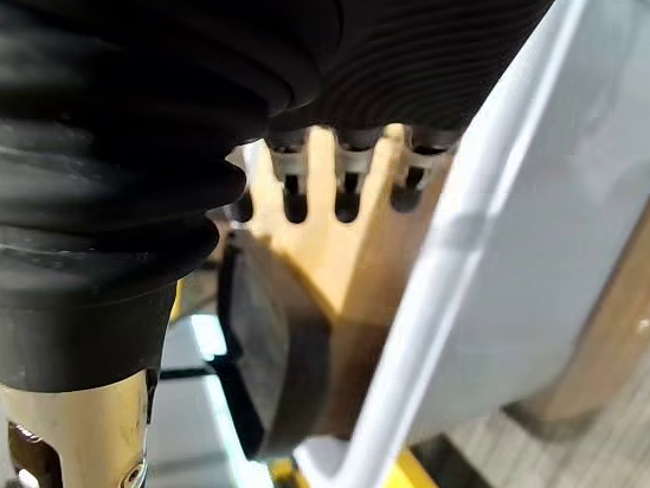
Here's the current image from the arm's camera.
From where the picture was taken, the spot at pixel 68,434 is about 0.06 m away.
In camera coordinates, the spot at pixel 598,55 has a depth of 0.25 m.
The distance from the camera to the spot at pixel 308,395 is 0.29 m.
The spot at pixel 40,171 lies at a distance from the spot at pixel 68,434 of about 0.05 m.
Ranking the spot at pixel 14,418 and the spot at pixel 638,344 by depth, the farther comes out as the spot at pixel 638,344.
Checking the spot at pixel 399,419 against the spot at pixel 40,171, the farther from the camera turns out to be the spot at pixel 399,419.
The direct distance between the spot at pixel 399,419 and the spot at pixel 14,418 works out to 0.27 m.
